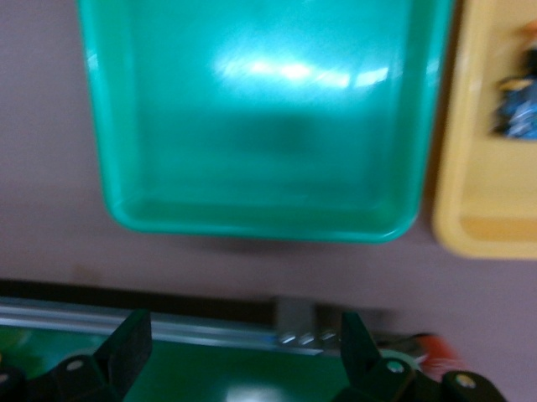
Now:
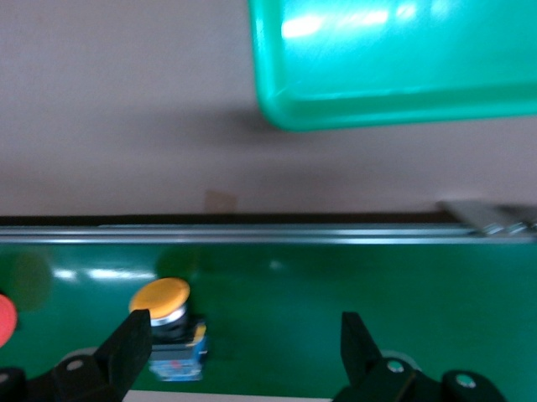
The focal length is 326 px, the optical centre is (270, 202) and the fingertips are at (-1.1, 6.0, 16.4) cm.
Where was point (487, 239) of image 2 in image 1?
[279, 347]
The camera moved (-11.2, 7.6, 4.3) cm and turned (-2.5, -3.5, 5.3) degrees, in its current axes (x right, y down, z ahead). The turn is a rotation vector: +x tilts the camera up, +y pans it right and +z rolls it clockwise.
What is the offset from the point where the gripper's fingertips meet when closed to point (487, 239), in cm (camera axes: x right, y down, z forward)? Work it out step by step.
Match in image 1: (279, 347)
Lens distortion: small
Corrected for the turn = (279, 347) rotated by (2.5, 3.5, -5.3) degrees = (311, 329)
Shift in x = 311 - 487 = -176 px
Pixels from centre = 311 - 270 = 41 px
Depth = (focal length * move right - pixels from centre * move ahead) / shift = (326 * (-11.2) - 41 * 4.3) / (-176) = (-3651.2 - 176.3) / (-176) = -3827.5 / (-176) = 21.7 cm
Right of the camera: about 14.6 cm
Down from the camera: about 2.5 cm
Offset = (right, down, depth) - fingertips = (14.6, 2.5, 21.7) - (-1.1, 6.0, 16.4) = (15.7, -3.5, 5.3) cm
Between the fingers? no
